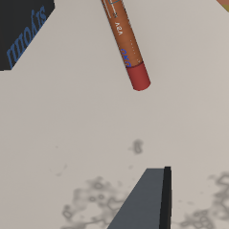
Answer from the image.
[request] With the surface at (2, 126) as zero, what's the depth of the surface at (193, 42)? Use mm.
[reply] roughly -41mm
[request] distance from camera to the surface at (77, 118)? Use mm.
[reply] roughly 297mm
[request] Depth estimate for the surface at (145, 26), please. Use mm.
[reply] roughly 265mm
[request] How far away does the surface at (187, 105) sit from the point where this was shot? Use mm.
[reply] roughly 284mm
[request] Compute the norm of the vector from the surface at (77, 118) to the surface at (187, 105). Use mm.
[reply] roughly 57mm
